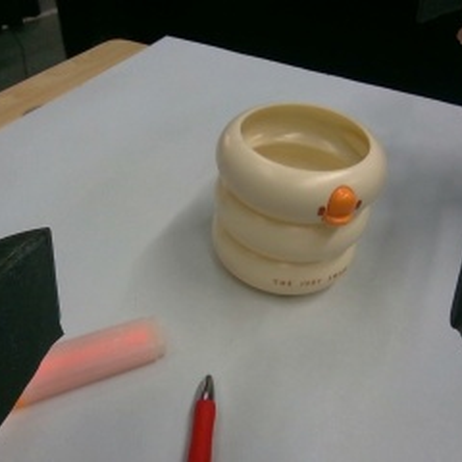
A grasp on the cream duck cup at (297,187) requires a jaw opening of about 94mm.
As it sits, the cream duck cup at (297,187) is 99mm tall.
